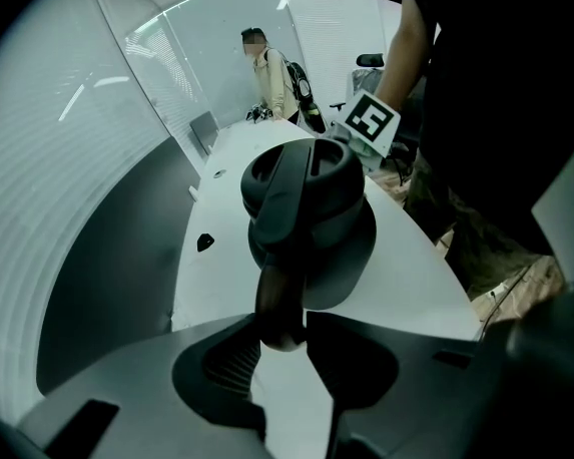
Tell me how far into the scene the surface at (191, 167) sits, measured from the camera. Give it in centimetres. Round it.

62

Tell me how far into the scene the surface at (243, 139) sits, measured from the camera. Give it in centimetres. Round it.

92

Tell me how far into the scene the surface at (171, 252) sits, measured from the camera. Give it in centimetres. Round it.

36

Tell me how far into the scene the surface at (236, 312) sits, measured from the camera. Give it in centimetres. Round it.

26

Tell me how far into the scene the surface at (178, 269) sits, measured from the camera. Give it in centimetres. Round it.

36

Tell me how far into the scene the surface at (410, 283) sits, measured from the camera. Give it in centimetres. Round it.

22

